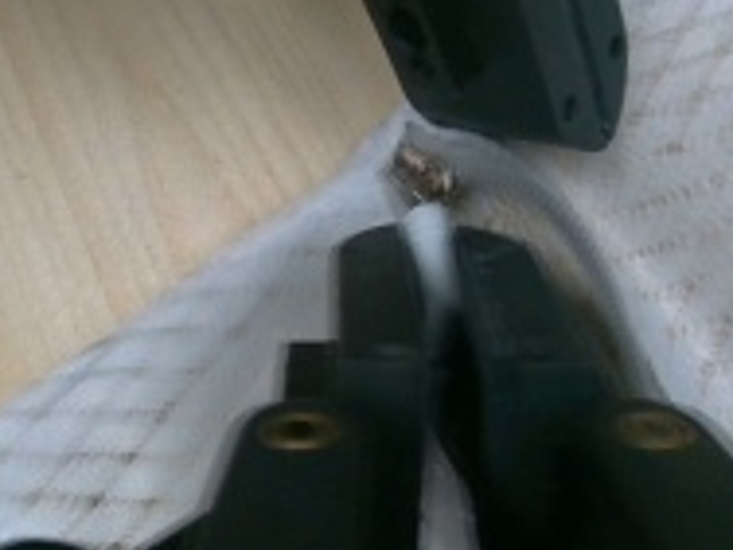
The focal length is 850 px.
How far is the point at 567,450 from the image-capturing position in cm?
6.7

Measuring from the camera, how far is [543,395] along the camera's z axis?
0.067m

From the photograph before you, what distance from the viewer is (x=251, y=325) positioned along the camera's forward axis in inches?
4.67

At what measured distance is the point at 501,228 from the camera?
0.108 meters

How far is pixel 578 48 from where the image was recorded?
0.095 metres

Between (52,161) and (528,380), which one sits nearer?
(528,380)

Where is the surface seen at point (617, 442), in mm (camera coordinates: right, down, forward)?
(19, 12, 64)

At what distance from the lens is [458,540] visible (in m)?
0.097

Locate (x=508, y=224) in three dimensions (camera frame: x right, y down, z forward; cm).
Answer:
(1.8, -0.7, 10.9)

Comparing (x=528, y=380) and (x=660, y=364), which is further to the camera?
(x=660, y=364)

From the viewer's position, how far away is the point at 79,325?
0.126 meters

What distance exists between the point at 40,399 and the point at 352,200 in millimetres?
54

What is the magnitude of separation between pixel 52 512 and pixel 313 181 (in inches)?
2.35

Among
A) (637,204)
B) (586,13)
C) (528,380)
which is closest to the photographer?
(528,380)

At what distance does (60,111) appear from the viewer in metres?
0.133

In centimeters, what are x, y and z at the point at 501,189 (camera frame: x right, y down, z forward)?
(1.7, -1.1, 10.9)

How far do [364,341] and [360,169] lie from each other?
5.3cm

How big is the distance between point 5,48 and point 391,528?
10.8 centimetres

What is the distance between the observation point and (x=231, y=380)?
117 mm

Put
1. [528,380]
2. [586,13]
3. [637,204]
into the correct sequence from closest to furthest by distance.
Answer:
[528,380]
[586,13]
[637,204]

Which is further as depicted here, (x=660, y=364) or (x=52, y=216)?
(x=52, y=216)

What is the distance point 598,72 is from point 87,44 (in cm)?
8.2

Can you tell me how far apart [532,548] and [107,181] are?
0.292 feet
